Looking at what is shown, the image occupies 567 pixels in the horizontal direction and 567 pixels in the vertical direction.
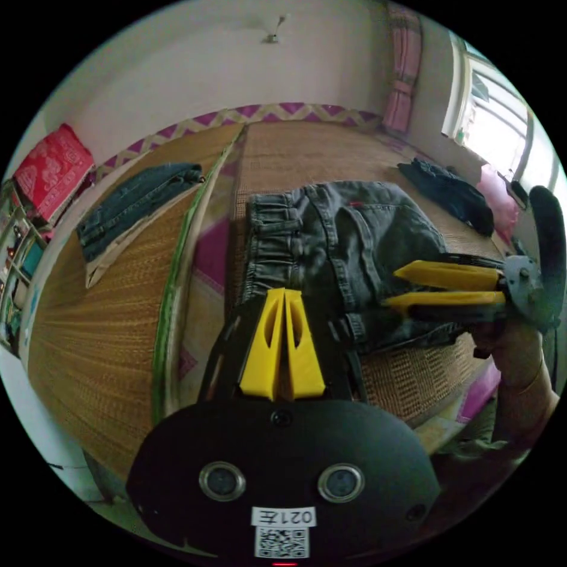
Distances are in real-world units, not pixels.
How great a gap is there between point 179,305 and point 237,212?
0.760 feet

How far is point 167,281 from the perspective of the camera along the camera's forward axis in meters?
0.258

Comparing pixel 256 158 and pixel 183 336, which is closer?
pixel 183 336

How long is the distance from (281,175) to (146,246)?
1.347ft

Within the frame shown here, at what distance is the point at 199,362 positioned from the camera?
20.9 centimetres

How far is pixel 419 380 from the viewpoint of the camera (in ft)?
0.581

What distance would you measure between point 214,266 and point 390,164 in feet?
2.902

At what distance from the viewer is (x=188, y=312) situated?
0.250m

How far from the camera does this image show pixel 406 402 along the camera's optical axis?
0.163 metres

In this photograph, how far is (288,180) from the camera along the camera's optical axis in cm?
43.7

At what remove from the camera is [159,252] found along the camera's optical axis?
29.0 cm

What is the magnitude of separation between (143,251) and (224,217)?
200mm

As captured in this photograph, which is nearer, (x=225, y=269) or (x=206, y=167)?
(x=225, y=269)

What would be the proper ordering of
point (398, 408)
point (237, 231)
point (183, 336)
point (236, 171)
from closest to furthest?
1. point (398, 408)
2. point (183, 336)
3. point (237, 231)
4. point (236, 171)

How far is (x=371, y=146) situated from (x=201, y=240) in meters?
1.136

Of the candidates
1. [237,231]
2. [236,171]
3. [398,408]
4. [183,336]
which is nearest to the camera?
[398,408]

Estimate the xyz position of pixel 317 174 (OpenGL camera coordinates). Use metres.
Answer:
(0.103, 0.343, -0.466)

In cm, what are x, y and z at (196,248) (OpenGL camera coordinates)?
(-17.8, 7.3, -31.8)

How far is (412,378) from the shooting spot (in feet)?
0.591

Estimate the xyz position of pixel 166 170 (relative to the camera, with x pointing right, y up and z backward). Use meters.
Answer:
(-0.334, 0.323, -0.354)

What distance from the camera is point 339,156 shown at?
0.585 meters

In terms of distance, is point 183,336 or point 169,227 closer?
point 183,336

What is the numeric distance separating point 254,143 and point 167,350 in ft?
3.092
